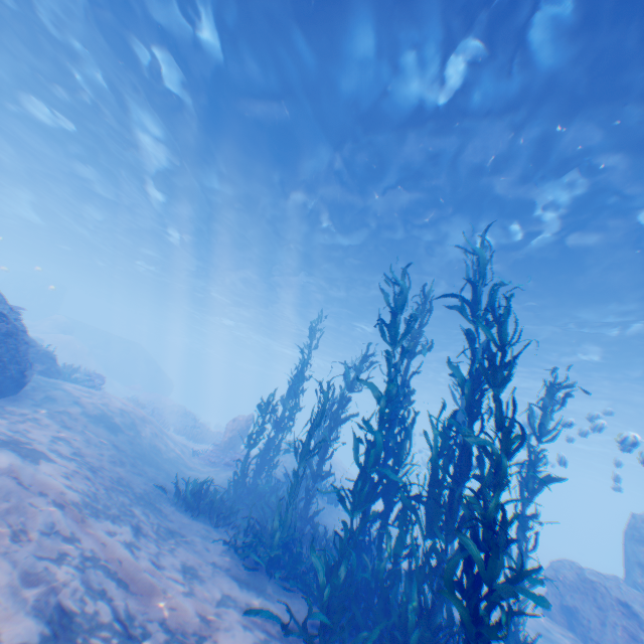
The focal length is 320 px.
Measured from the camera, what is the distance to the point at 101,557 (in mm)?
4531

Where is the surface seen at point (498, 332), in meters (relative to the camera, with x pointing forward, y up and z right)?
(5.52, -0.18, 3.03)

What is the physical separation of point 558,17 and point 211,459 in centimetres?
1917

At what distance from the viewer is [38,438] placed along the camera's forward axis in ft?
23.1

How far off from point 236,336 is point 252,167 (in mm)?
36751

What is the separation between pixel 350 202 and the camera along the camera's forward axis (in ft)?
47.1

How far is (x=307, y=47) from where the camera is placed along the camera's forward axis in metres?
9.20

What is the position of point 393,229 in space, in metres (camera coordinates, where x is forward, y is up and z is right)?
(15.05, 4.30, 3.36)

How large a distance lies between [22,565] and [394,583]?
5.17 meters

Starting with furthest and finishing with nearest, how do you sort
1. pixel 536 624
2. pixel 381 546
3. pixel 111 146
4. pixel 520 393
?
1. pixel 520 393
2. pixel 111 146
3. pixel 536 624
4. pixel 381 546

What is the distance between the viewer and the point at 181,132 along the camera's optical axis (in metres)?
13.9

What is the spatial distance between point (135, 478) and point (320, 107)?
1241 cm

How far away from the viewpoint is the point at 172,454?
530 inches

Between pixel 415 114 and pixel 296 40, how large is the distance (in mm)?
3999

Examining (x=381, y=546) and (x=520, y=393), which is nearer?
(x=381, y=546)

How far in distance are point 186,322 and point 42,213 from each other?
2527 centimetres

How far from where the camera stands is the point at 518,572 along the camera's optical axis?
12.2 ft

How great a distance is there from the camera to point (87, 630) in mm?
3428

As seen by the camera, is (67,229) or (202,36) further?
(67,229)

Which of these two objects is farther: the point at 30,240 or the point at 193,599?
the point at 30,240

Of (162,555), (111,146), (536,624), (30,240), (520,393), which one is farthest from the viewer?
(30,240)

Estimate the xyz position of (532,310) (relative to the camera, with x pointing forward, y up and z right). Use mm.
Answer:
(17203, 618, 11263)

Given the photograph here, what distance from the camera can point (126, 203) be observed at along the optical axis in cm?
2153
